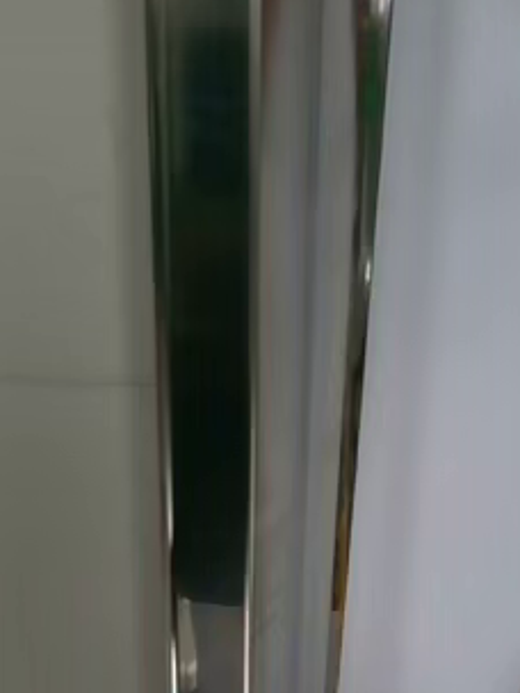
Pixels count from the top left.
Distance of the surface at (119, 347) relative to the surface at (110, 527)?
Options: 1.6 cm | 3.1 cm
3.1 cm
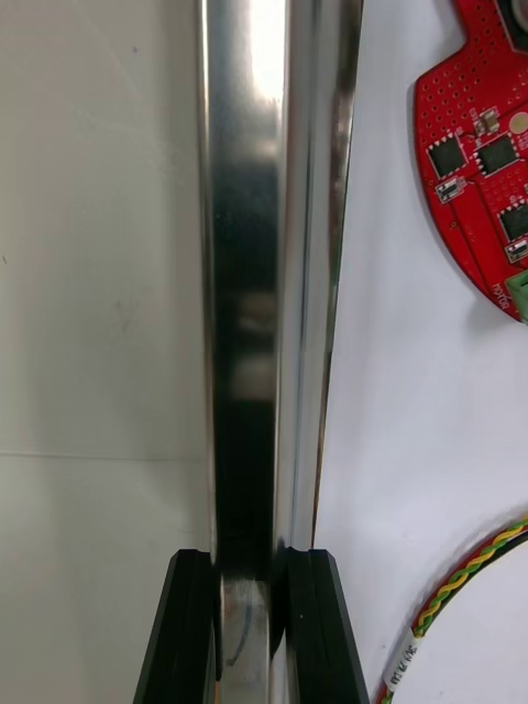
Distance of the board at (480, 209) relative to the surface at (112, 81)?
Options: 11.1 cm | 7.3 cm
7.3 cm
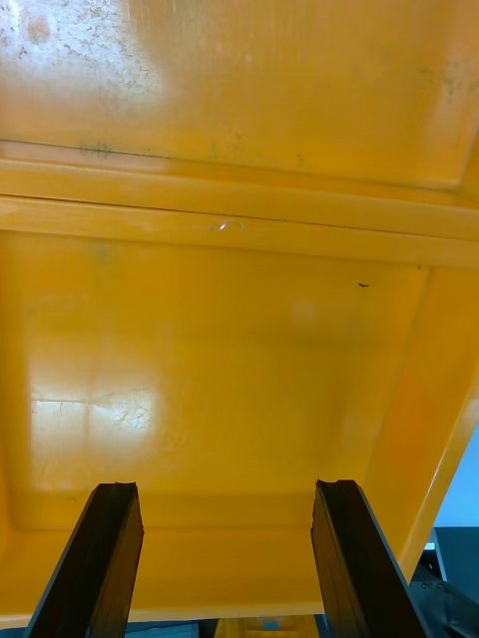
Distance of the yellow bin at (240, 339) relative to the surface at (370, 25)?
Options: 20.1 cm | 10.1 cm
20.1 cm
